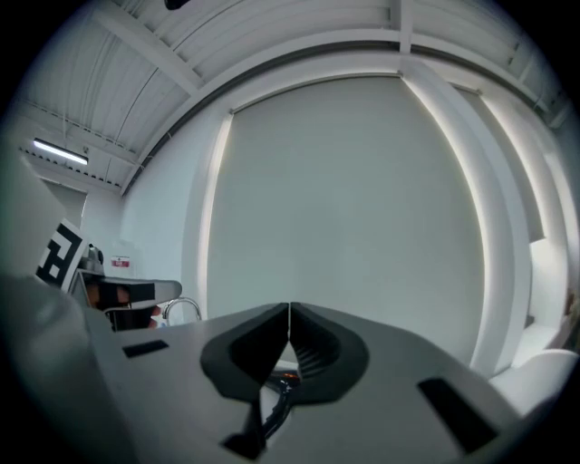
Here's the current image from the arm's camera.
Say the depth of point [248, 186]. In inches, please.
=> 28.1in.
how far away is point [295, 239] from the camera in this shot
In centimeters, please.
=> 57.6cm.
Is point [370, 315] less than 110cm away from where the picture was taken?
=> Yes.
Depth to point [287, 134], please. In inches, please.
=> 27.6in.
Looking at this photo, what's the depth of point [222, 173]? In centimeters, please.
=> 81.6cm.
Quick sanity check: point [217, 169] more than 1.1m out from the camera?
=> No.
